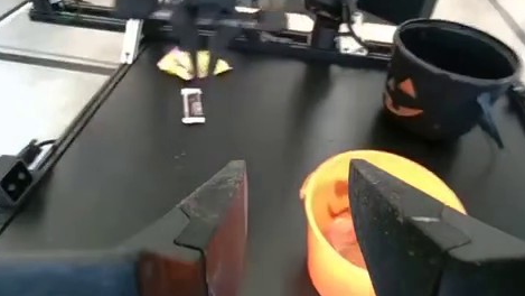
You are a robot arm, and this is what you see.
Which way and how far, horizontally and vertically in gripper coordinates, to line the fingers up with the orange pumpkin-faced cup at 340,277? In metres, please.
right by 0.059 m; down by 0.186 m
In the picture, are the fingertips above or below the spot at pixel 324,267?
above
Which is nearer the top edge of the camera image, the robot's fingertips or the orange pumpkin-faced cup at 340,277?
the robot's fingertips
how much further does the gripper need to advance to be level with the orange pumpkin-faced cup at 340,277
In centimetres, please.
15.5 cm
